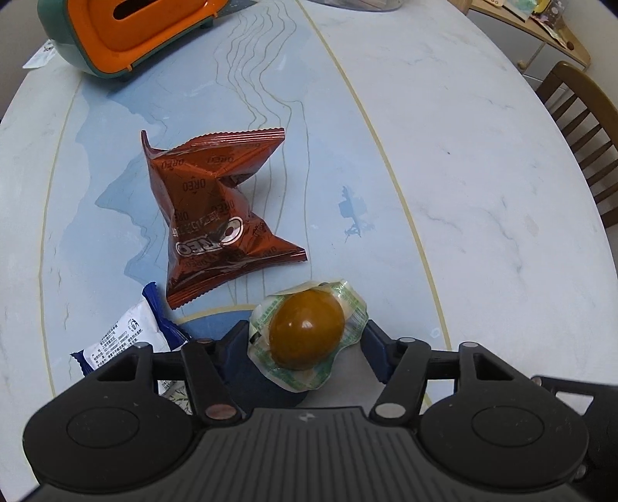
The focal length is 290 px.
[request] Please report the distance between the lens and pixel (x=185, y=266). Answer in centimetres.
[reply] 14 centimetres.
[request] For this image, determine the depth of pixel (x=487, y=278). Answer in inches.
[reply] 7 inches.
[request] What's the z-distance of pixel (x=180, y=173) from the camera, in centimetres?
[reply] 12 centimetres.
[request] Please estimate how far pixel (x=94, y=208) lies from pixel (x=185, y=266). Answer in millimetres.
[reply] 115 millimetres.
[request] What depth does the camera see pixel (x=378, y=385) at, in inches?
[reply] 6 inches.
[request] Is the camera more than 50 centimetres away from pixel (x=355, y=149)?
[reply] No.
